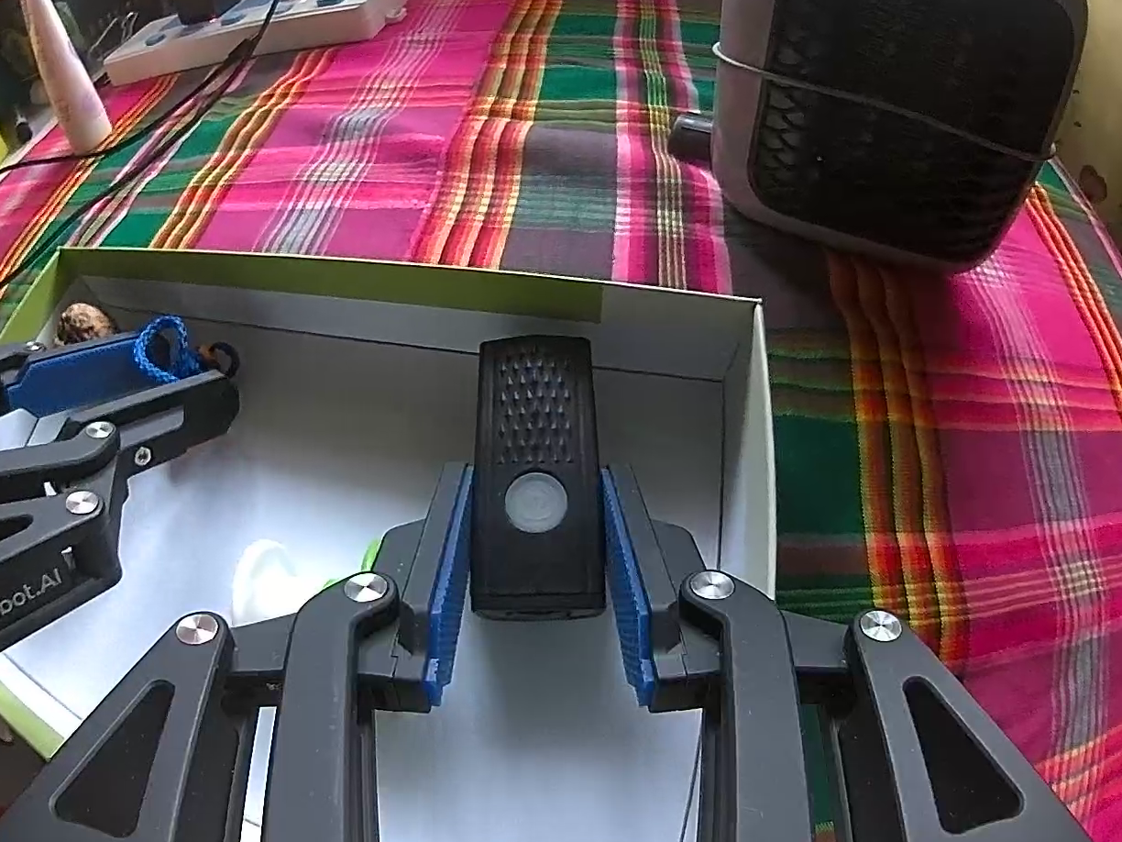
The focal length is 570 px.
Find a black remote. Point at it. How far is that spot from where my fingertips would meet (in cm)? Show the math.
Where the fingertips would meet: pixel (535, 492), depth ≈ 12.9 cm
Black remote: pixel (535, 466), depth ≈ 11.2 cm
Ahead = object depth - fingertip depth = 11.2 - 12.9 = -1.7 cm
Right of the fingertips ≈ 0.0 cm
Down from the fingertips ≈ -1.0 cm
Total distance = √(ahead² + right² + down²) = √((-1.7)² + 0.0² + (-1.0)²) = 2.0 cm
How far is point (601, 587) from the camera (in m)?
0.10
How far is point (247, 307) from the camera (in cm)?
16.2
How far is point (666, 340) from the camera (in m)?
0.14
